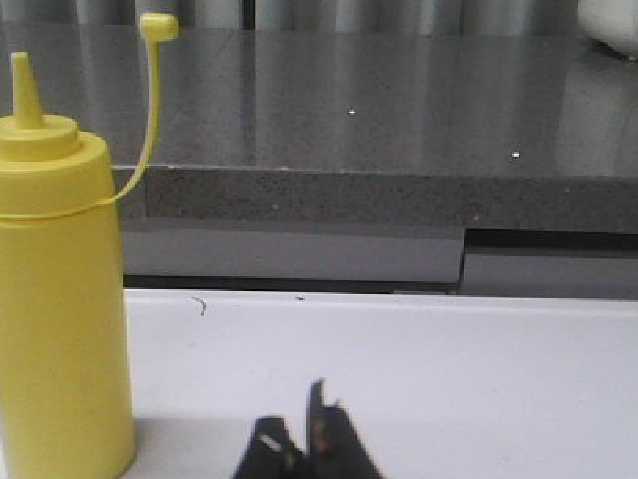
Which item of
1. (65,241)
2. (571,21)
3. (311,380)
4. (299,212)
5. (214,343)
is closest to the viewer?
(65,241)

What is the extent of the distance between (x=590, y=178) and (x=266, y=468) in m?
0.48

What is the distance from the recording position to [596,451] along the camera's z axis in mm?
408

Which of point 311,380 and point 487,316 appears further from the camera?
point 487,316

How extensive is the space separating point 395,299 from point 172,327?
0.16 metres

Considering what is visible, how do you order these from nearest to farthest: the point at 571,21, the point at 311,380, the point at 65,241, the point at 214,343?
the point at 65,241 < the point at 311,380 < the point at 214,343 < the point at 571,21

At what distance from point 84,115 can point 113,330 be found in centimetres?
34.4

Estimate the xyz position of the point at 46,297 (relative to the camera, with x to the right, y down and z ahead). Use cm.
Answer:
(-11.2, 2.4, 31.4)

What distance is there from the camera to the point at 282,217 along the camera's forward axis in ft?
1.75

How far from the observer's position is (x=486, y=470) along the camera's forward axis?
39.0 centimetres

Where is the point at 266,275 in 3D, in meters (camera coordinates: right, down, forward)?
(-0.039, 0.027, 0.565)

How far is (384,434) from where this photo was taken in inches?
16.31

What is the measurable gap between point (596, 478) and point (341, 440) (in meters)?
0.33

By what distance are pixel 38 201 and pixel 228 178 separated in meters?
0.23

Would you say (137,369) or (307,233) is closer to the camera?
(137,369)

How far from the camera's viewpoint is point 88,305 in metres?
0.33

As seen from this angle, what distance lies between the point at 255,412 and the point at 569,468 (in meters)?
0.17

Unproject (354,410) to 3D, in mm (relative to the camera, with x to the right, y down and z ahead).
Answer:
(20, 96, 433)

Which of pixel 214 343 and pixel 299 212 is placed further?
pixel 299 212

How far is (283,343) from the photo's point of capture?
1.630ft

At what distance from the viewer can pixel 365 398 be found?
0.44 metres

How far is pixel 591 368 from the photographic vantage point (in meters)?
0.48

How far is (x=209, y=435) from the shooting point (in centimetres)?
40.7
